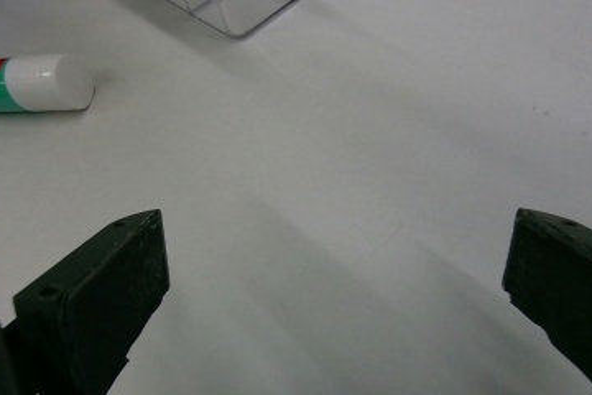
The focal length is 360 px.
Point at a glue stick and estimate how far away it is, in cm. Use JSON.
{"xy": [20, 83], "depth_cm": 16.3}
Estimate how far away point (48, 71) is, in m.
0.162
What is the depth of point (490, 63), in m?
0.164
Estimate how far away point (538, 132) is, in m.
0.143
